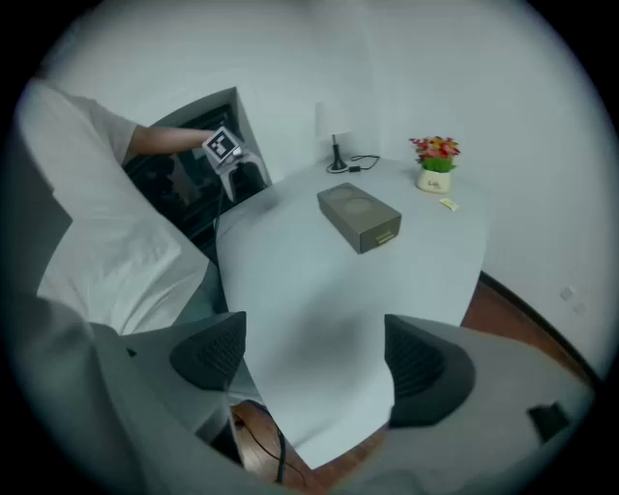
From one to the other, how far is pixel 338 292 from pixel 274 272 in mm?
170

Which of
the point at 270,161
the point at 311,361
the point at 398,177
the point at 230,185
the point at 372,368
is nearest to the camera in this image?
the point at 372,368

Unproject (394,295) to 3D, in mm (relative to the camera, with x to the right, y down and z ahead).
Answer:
(152, 93, 240)

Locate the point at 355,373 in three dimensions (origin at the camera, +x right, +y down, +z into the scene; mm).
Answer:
(65, 191, 170)

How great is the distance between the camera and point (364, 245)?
31.0 cm

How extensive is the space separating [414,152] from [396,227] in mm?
674

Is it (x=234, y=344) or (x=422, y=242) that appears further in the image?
(x=422, y=242)

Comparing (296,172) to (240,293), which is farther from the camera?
(296,172)

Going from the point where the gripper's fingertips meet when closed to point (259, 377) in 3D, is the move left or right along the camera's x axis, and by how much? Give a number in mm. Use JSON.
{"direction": "left", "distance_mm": 82}

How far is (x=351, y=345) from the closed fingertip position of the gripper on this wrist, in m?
0.161

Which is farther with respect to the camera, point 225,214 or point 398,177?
point 225,214

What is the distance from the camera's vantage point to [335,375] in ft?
0.576

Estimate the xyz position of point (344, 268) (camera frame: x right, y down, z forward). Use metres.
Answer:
(0.073, 0.051, 0.313)

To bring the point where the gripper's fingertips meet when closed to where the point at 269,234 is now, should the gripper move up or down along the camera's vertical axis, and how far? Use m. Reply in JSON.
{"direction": "up", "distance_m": 0.089}

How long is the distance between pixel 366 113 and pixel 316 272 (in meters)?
0.945

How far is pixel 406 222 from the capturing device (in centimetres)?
35.9

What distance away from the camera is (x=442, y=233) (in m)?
0.298

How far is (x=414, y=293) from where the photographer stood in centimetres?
22.9

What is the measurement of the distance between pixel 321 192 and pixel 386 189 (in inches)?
10.30

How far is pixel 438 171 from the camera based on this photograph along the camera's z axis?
37.3 centimetres

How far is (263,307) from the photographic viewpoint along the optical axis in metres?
0.293

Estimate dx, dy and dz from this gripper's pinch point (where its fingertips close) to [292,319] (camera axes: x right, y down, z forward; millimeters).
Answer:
(-29, 90, 154)

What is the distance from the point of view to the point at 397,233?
324mm

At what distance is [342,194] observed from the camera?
41.7cm

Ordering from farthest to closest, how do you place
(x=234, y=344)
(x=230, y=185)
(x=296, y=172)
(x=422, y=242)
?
(x=296, y=172), (x=230, y=185), (x=422, y=242), (x=234, y=344)

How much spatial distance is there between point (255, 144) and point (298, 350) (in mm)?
951

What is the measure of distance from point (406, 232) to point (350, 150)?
852 mm
